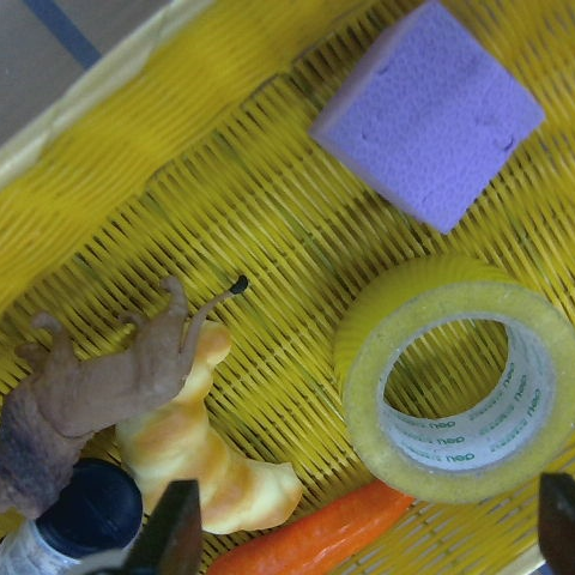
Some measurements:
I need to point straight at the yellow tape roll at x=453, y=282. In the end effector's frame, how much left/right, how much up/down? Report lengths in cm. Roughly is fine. The sideways and vertical offset from the gripper's axis to the yellow tape roll at x=453, y=282 is 4 centimeters to the right and 5 centimeters up.
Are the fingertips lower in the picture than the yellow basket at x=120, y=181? Yes.
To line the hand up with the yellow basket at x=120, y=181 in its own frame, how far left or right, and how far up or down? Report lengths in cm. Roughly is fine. In the gripper's own frame, pointing the fingers straight at the yellow basket at x=120, y=181 calls for a shift of 10 centimeters to the left and 10 centimeters up.
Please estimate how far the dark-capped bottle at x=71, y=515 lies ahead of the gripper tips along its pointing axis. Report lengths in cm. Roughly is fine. About 7 centimeters along the axis.
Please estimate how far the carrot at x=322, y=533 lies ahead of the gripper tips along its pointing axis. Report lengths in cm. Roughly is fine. About 12 centimeters along the axis.
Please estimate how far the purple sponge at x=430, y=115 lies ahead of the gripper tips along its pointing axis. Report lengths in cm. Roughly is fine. About 4 centimeters along the axis.
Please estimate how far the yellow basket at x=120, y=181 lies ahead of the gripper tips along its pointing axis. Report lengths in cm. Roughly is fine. About 8 centimeters along the axis.
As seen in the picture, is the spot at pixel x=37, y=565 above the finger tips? No.
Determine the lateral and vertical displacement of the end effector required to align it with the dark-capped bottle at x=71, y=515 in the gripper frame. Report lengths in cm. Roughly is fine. It's 12 centimeters to the left and 4 centimeters down.
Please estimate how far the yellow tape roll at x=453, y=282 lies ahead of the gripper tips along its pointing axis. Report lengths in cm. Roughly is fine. About 7 centimeters along the axis.
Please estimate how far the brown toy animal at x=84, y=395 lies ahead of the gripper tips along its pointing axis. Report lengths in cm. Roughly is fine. About 7 centimeters along the axis.
